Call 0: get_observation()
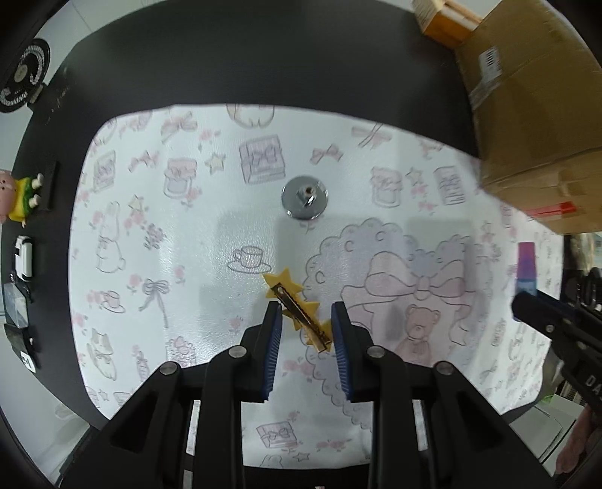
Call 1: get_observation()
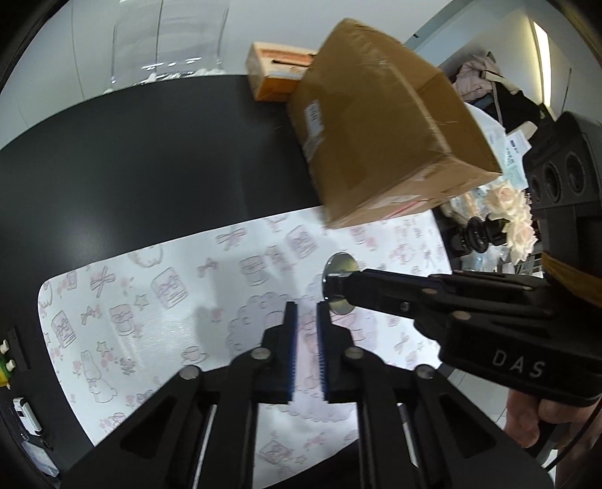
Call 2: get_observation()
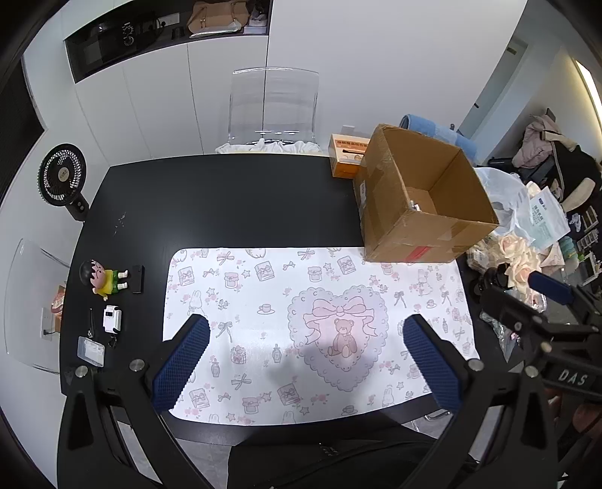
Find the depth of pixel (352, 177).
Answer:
approximately 616mm
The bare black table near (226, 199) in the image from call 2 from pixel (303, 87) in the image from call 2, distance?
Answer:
approximately 746mm
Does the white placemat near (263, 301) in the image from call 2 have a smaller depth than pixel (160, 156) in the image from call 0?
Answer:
no
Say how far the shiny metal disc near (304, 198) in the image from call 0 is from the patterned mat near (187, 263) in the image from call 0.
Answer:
approximately 109mm
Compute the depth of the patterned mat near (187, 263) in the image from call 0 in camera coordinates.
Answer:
approximately 171mm
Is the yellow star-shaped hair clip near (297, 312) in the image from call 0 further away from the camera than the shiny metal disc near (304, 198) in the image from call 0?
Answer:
no
